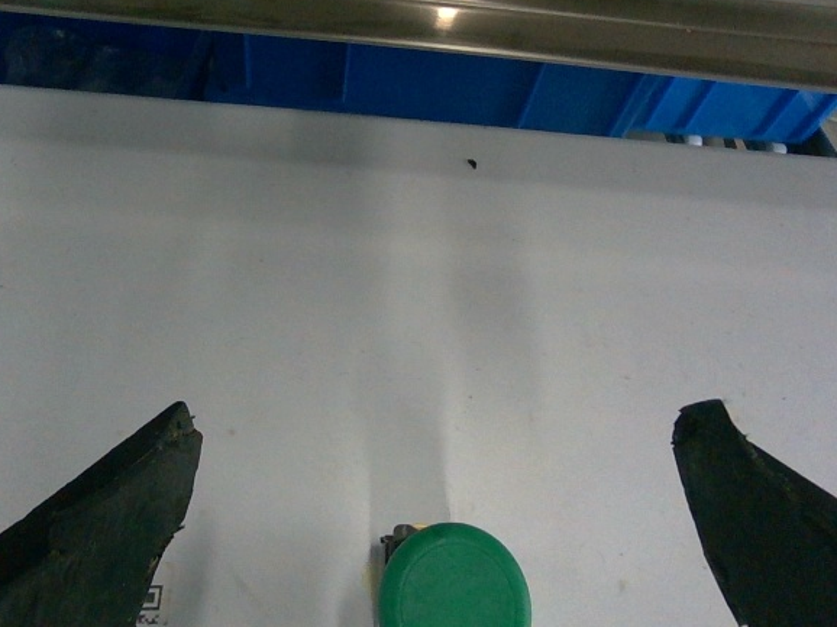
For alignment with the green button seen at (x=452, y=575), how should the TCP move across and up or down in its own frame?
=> Right 0.006 m, then down 0.055 m.
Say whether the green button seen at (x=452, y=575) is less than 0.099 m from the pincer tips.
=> Yes.
